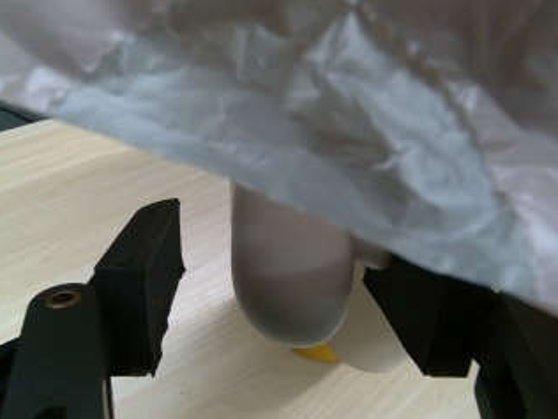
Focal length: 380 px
What is the depth value of the surface at (x=350, y=338)? Answer in m. Answer: 0.195
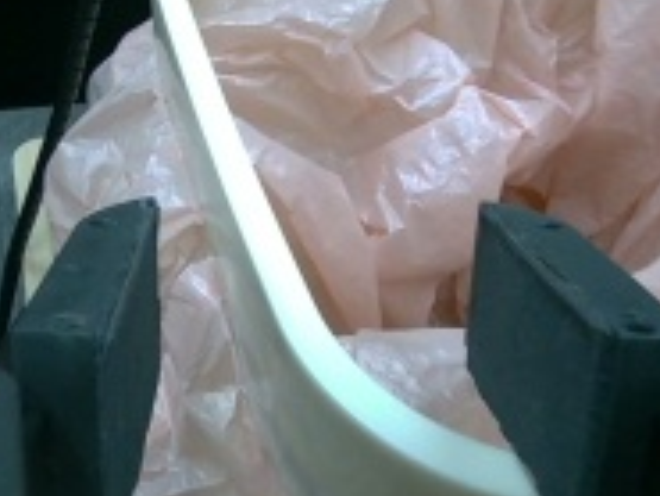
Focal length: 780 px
What is the depth value of the surface at (x=554, y=412)? Answer in m. Answer: 0.081
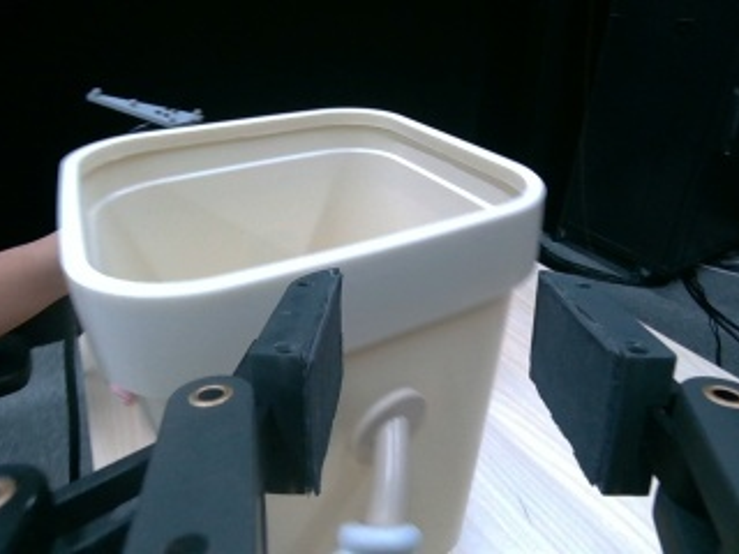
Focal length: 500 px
What is the depth value of the surface at (x=35, y=379)? Answer in m. Answer: 1.481
